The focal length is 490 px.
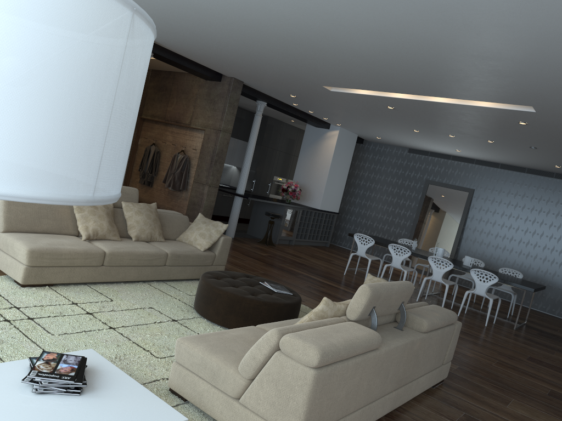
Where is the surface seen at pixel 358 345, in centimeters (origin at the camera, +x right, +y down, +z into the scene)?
(44, 77, 276)

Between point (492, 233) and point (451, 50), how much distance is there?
7739 millimetres

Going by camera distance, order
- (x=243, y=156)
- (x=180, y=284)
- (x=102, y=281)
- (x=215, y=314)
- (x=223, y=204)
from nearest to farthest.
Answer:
1. (x=215, y=314)
2. (x=102, y=281)
3. (x=180, y=284)
4. (x=223, y=204)
5. (x=243, y=156)

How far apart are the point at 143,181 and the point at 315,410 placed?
26.6 ft

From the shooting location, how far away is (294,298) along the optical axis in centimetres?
479

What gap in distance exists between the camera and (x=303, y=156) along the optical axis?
40.3ft

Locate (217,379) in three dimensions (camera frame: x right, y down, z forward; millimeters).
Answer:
(-365, 974, 2799)

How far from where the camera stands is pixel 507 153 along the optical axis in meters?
9.56

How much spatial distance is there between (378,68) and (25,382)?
4810mm

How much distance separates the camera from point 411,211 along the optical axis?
12388 mm

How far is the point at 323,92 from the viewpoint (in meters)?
8.02

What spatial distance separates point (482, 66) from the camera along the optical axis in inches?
186

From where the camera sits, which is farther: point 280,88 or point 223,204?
point 223,204

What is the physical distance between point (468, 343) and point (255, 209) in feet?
20.3

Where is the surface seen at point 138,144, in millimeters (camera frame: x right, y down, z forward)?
(-2985, -1386, 10201)

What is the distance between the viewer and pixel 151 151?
9.88 meters

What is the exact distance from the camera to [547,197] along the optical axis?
10.6m

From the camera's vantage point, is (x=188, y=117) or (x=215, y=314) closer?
(x=215, y=314)

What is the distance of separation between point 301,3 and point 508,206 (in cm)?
864

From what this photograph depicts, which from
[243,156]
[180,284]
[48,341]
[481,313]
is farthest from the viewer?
[243,156]

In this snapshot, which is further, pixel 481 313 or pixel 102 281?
pixel 481 313

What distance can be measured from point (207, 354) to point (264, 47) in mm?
4278

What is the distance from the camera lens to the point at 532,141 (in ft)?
25.5
